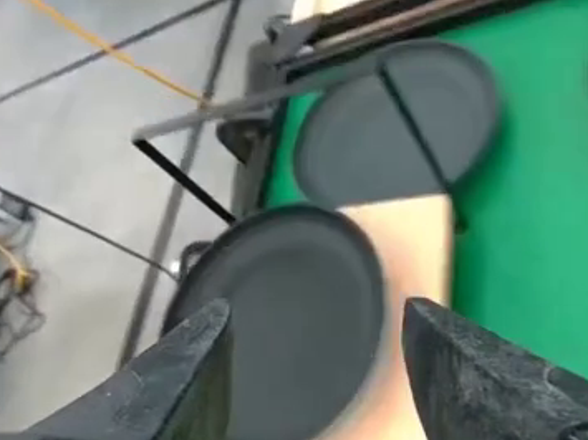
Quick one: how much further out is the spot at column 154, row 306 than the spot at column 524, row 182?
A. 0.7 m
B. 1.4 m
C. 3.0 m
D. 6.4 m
B.
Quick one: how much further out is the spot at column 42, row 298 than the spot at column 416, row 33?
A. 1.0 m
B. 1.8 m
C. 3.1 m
B.
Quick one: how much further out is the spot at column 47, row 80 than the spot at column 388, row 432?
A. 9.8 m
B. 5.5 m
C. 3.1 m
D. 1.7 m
C.
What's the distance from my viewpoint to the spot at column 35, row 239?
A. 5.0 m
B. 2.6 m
B.
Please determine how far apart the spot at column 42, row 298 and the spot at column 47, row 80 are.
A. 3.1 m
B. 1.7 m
B.
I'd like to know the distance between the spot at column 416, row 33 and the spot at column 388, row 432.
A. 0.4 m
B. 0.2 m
A.
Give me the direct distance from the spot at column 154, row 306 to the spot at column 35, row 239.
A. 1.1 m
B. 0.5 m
A.
